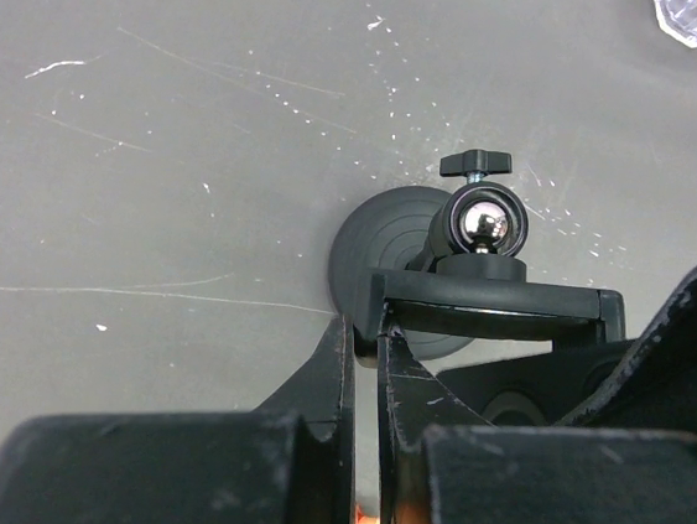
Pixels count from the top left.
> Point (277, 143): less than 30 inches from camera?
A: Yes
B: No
A
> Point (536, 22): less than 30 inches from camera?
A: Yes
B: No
A
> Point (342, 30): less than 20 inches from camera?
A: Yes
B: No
A
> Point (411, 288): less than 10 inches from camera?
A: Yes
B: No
A
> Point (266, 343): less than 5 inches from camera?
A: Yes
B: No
B
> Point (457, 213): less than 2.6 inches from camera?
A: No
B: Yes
A
